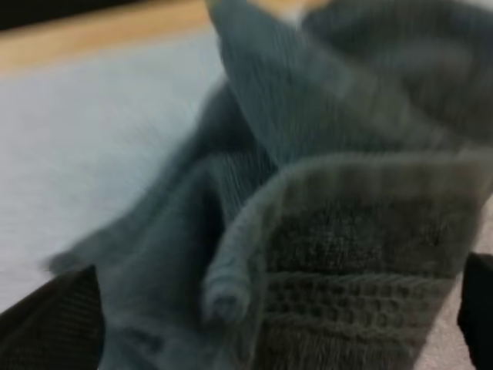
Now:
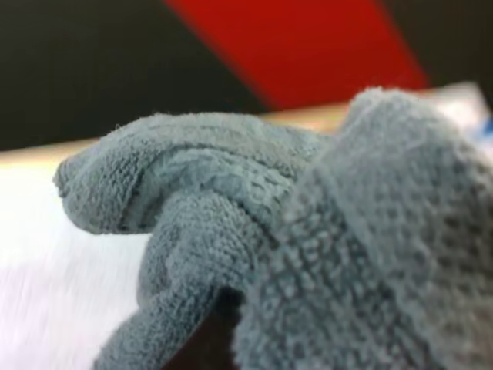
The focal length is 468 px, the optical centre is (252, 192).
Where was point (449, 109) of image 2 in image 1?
out of view
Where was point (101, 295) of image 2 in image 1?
out of view
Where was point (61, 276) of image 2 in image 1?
out of view
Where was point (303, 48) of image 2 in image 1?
out of view
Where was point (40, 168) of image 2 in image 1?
out of view
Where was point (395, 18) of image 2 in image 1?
out of view
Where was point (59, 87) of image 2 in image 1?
out of view
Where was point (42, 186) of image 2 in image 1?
out of view
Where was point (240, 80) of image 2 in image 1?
out of view
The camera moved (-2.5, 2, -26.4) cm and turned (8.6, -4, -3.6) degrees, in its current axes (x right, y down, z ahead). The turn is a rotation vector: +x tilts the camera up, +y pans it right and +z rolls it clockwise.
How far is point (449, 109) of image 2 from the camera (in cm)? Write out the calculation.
Match in image 1: out of view, so can't triangulate
Depth ≈ 53.8 cm
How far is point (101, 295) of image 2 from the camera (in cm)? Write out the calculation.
Match in image 1: out of view, so can't triangulate
Depth ≈ 49.9 cm
